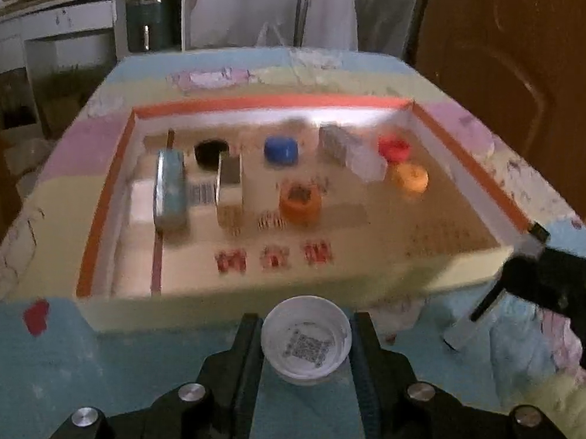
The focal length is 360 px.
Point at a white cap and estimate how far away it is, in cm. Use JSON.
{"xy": [306, 340], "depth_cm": 11.5}
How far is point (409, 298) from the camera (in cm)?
21.3
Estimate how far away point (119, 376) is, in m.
0.16
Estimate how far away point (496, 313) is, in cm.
21.0
